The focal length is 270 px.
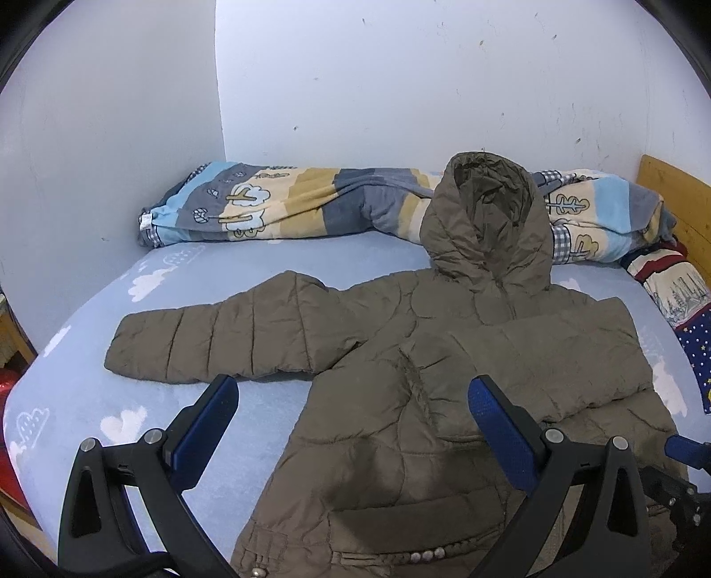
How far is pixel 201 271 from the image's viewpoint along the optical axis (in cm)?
55.1

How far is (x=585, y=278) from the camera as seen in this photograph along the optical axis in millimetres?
487

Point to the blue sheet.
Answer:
(111, 400)

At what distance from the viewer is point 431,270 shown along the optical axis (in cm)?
48.5

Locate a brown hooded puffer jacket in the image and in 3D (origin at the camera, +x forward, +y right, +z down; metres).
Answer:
(400, 400), at (0.255, 0.046, 0.102)

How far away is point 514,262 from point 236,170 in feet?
2.922

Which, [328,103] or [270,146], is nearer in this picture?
[328,103]

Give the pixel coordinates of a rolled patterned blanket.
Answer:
(289, 205)

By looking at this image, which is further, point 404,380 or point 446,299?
point 446,299

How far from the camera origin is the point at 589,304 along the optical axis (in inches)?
14.17

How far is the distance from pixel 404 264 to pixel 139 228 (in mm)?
792

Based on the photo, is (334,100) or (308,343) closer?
(308,343)

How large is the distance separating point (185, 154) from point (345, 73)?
2.215ft

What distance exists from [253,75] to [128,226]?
77.9 cm

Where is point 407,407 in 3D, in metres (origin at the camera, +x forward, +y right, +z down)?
(0.249, 0.053, 0.108)

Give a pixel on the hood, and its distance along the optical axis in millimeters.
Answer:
[489,222], 507 millimeters

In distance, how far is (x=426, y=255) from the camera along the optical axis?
57.2cm

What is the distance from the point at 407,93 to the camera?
77.9 cm

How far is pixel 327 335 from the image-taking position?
1.058 feet

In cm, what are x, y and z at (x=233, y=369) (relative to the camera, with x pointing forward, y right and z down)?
(30.7, -14.9, 8.9)

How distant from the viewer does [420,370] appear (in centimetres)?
25.7
